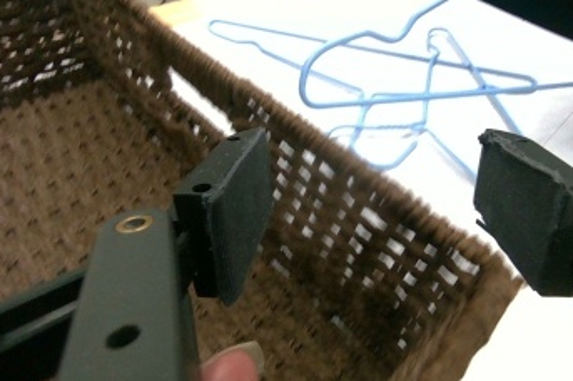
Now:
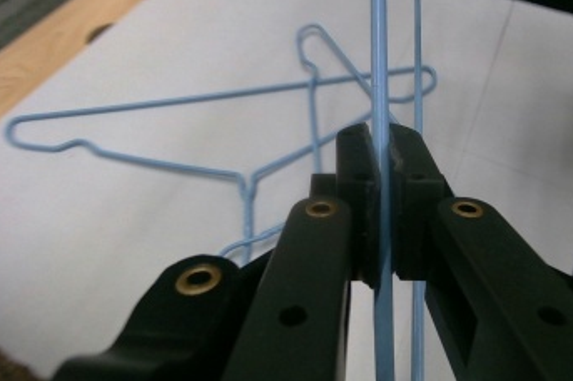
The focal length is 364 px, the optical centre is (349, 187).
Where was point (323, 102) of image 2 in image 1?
[438, 74]
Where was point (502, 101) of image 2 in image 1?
out of view
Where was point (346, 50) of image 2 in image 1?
[465, 50]
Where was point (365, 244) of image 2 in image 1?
on the gripper
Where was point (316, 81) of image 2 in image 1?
[436, 60]
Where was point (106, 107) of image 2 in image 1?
[277, 29]
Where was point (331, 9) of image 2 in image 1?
[459, 25]
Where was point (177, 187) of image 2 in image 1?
[313, 85]
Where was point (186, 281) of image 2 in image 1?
on the gripper
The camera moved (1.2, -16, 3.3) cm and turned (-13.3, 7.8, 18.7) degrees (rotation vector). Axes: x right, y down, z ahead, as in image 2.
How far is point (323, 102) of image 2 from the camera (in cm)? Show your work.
In image 1: (438, 74)
Lens distortion: small
With the camera's turn undone = (438, 74) rotated by (13.3, -7.8, -18.7) degrees = (336, -41)
Parallax in y = -41 - 102 = -143 px
Pixels from centre = -41 - 187 = -228 px
Depth = (focal length * move down - pixels from centre * move ahead) / parallax = (364 * (-16) - (-228) * 3.3) / (-143) = (-5824 - (-752.4)) / (-143) = -5071.6 / (-143) = 35.5 cm
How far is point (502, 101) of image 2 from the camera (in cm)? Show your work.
In image 1: out of view, so can't triangulate
Depth: about 36.1 cm
